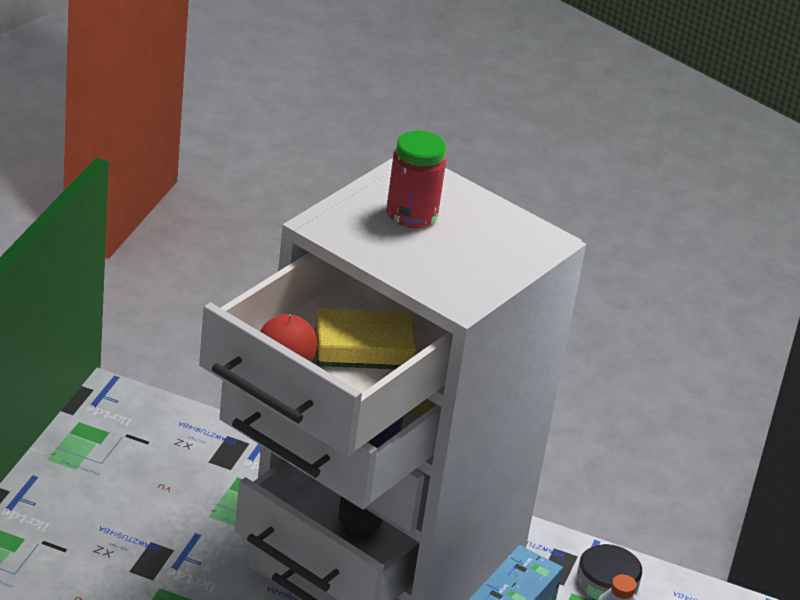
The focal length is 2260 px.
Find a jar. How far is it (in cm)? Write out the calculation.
Position in the image: (416, 179)
Edges: (409, 227), (423, 131)
Size in pixels = √((423 − 409)² + (227 − 131)²) = 97 px
Actual size ≈ 11.4 cm
Distance from the camera = focal length × actual size / size in pixels = 2260 × 11.4 / 97 = 265.6 cm
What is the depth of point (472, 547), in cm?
282.3
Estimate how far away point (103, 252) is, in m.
3.15
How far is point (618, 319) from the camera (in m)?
5.03
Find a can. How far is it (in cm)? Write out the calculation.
Position in the image: (606, 568)
Edges: (576, 574), (641, 566)
Size in pixels = √((641 − 576)² + (574 − 566)²) = 65 px
Actual size ≈ 8.8 cm
Distance from the camera = focal length × actual size / size in pixels = 2260 × 8.8 / 65 = 306.0 cm
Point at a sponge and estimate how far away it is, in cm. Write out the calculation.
Position in the image: (364, 338)
Edges: (316, 337), (414, 341)
Size in pixels = √((414 − 316)² + (341 − 337)²) = 98 px
Actual size ≈ 11.4 cm
Distance from the camera = focal length × actual size / size in pixels = 2260 × 11.4 / 98 = 262.9 cm
